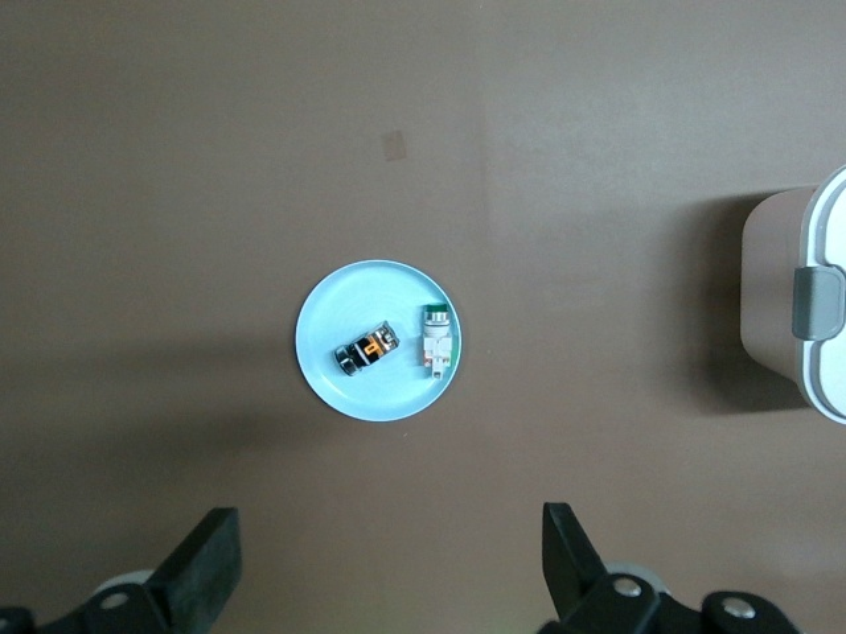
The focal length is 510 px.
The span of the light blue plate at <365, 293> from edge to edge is 18.5 centimeters.
